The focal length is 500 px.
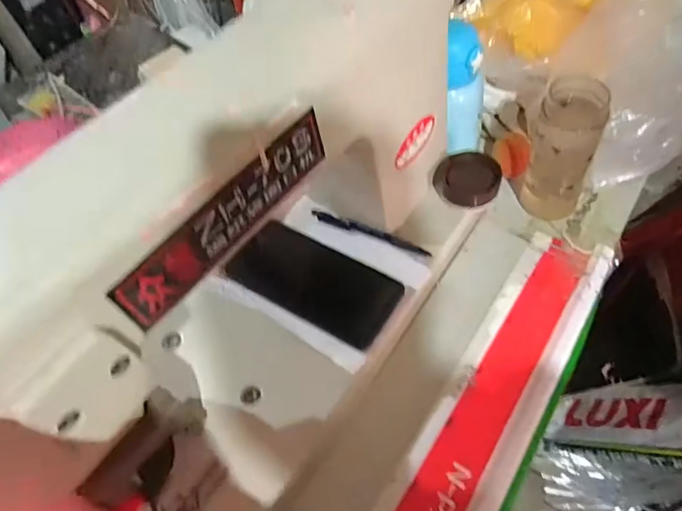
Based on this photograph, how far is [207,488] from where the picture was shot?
15.78 inches

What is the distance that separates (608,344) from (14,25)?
5.185ft

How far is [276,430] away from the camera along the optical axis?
42.0 cm

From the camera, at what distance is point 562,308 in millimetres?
486

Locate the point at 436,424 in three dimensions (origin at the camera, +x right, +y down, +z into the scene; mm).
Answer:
(90, 157, 452)

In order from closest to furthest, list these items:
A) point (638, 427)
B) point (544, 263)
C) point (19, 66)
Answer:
point (544, 263)
point (638, 427)
point (19, 66)

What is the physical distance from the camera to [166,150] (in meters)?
0.272

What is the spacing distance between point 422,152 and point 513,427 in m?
0.276

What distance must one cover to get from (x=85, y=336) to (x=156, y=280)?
1.72 inches

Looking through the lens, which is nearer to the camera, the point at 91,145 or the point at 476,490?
the point at 91,145

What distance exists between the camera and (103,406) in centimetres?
27.9

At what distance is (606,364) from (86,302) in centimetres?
98.2

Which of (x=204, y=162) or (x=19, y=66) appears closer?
(x=204, y=162)

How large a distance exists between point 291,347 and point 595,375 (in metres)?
0.783

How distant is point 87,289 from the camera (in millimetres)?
252

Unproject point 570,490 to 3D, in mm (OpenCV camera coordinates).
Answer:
(477, 489, 980)

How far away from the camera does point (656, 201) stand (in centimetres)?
93.0

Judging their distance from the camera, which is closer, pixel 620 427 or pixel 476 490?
pixel 476 490

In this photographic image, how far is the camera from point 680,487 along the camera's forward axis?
2.869 feet

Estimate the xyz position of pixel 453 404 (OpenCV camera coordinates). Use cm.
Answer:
(10.7, 14.1, 45.8)

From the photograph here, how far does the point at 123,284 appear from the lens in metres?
0.268

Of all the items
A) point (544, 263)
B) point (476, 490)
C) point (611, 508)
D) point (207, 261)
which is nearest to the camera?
point (207, 261)

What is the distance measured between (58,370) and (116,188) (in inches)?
3.60
